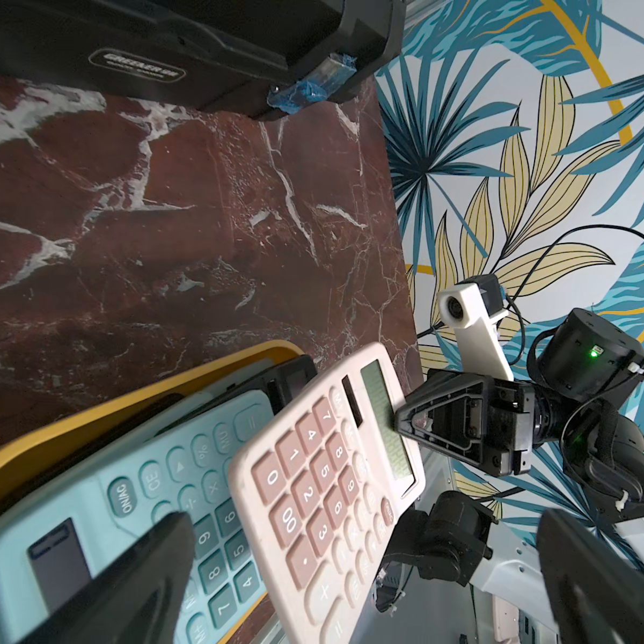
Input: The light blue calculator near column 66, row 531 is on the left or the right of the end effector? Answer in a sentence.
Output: Relative to my fingers, the light blue calculator near column 66, row 531 is on my left.
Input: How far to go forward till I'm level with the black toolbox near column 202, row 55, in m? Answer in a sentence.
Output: The black toolbox near column 202, row 55 lies ahead of the gripper tips, along the gripper axis, by 0.205 metres.
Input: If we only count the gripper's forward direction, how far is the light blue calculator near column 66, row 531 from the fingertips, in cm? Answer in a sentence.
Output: Only counting the approach direction, the light blue calculator near column 66, row 531 is forward of the fingertip plane by 3.8 centimetres.
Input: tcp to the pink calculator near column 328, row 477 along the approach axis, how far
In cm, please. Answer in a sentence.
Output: To be level with the pink calculator near column 328, row 477, the gripper must still advance 7.7 centimetres.
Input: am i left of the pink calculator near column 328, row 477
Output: no
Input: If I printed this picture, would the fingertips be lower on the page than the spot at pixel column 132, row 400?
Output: Yes.
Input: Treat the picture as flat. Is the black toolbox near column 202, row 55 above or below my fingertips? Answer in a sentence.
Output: The black toolbox near column 202, row 55 appears above the fingertips in the picture.
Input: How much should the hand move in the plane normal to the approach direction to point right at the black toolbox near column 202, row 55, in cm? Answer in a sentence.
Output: The alignment correction needed for the black toolbox near column 202, row 55 in the end effector's frame is 10.0 centimetres left and 12.5 centimetres up.
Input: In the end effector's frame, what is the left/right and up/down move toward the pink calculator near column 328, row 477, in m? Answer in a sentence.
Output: In the end effector's frame, pointing the fingers straight at the pink calculator near column 328, row 477 calls for a shift of 0.020 metres left and 0.072 metres down.
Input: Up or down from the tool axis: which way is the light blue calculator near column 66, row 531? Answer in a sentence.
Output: For pointing at the light blue calculator near column 66, row 531, the required vertical shift in gripper coordinates is down.
